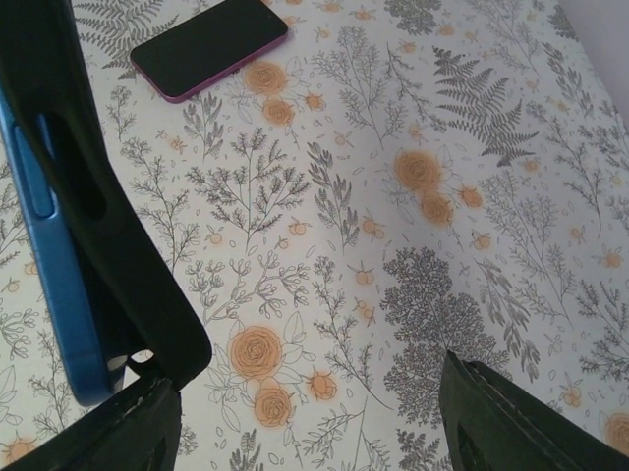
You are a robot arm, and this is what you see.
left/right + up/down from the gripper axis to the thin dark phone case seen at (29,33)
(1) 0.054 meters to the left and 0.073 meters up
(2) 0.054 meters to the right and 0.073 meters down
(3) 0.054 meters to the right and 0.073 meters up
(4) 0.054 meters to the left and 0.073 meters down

(1)

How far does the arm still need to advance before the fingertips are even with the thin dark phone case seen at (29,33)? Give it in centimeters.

1.3 centimeters.

